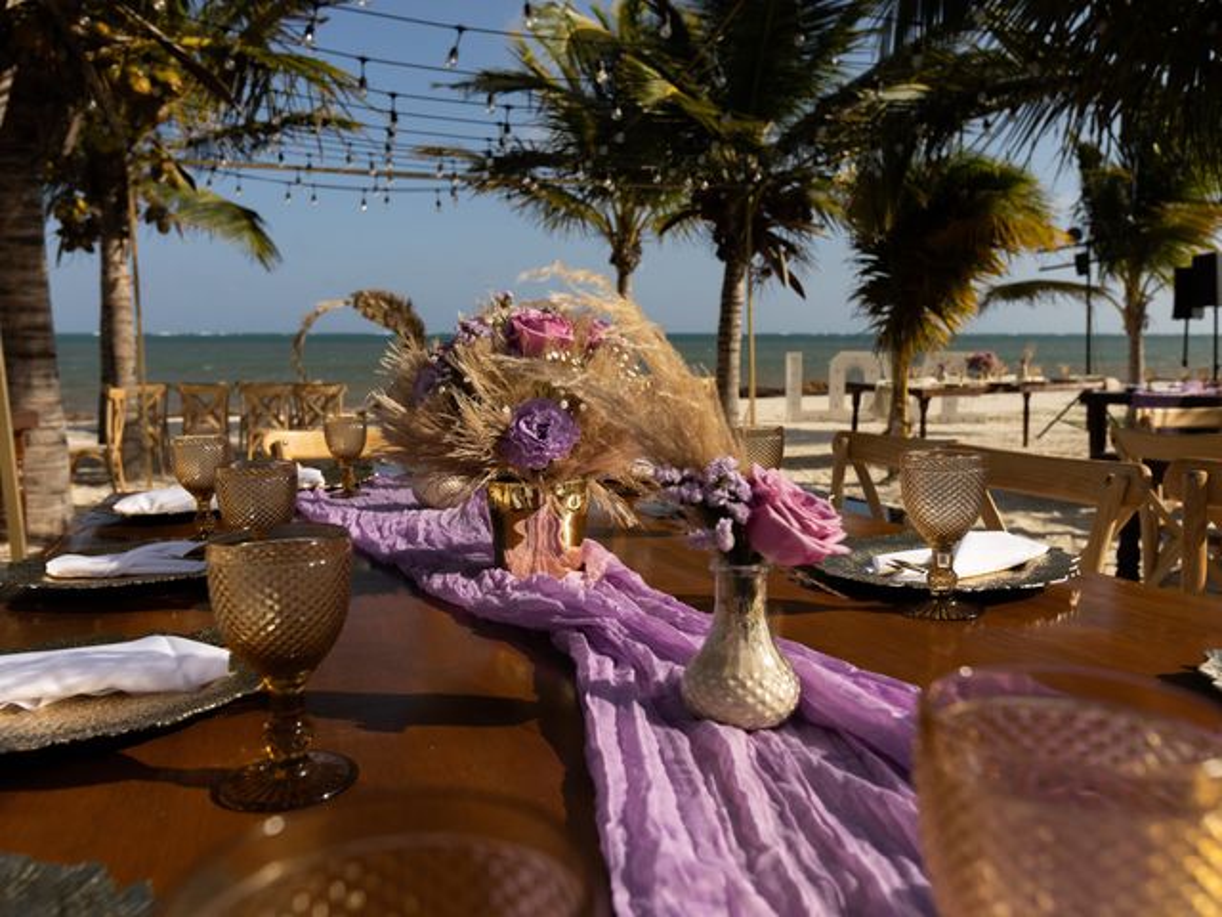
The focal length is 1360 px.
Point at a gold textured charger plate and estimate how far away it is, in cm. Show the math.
Location: (904, 587)
Endpoints: (797, 568), (1075, 575)
Span in pixels = √((1075 - 797)² + (575 - 568)²) = 278 px
Physical span ≈ 28.3 cm
Distance = focal length × physical span / span in pixels = 1360 × 28.3 / 278 = 138.4 cm
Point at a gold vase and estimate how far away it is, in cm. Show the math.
Location: (741, 656)
Endpoints: (734, 564), (743, 728)
Span in pixels = √((743 - 734)² + (728 - 564)²) = 164 px
Physical span ≈ 12.4 cm
Distance = focal length × physical span / span in pixels = 1360 × 12.4 / 164 = 102.8 cm
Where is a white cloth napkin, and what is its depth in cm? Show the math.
Location: (967, 556)
Endpoints: (871, 568), (1047, 545)
Span in pixels = √((1047 - 871)² + (568 - 545)²) = 177 px
Physical span ≈ 18.4 cm
Distance = focal length × physical span / span in pixels = 1360 × 18.4 / 177 = 141.4 cm
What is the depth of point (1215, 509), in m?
1.66
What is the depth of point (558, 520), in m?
1.40
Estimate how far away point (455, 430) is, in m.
1.38
